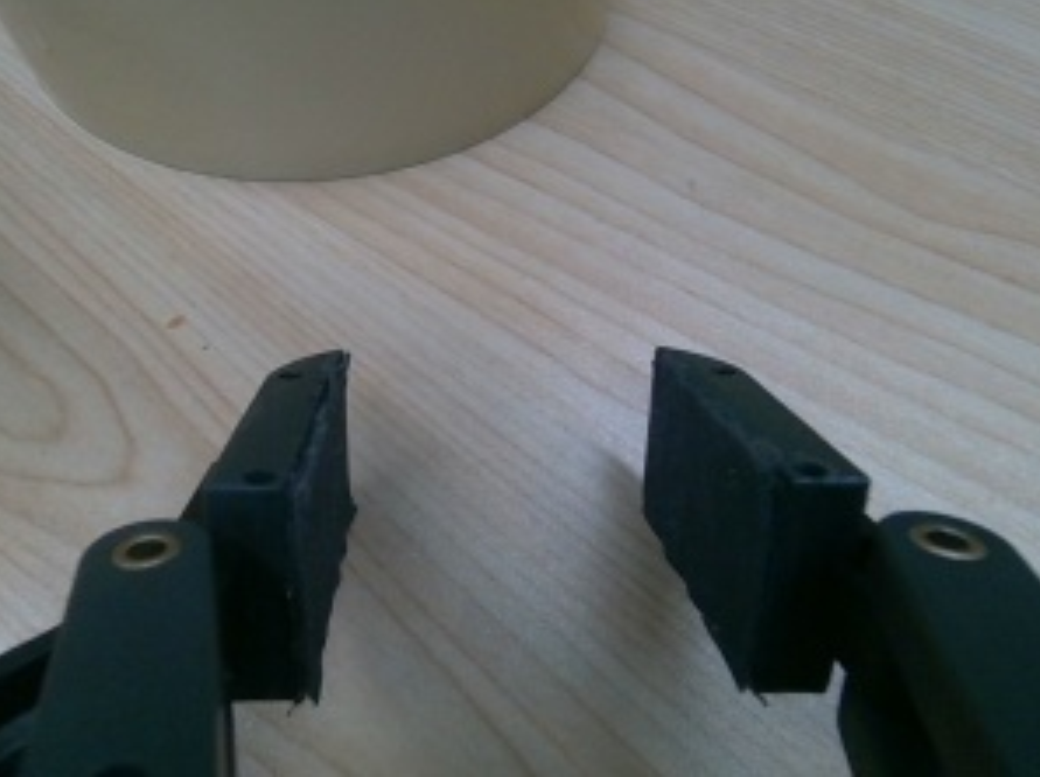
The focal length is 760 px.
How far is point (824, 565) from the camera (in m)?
0.067
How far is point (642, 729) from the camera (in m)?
0.094
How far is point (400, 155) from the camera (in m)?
0.141
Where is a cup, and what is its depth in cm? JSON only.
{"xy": [260, 57], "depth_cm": 11.9}
